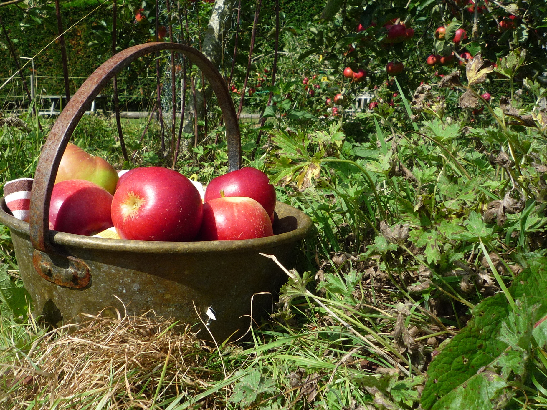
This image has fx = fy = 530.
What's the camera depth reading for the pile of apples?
0.455 m.
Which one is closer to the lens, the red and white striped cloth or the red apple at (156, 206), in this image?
The red apple.
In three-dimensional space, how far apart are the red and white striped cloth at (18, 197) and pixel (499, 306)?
0.440 m.
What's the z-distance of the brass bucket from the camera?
0.423 m.
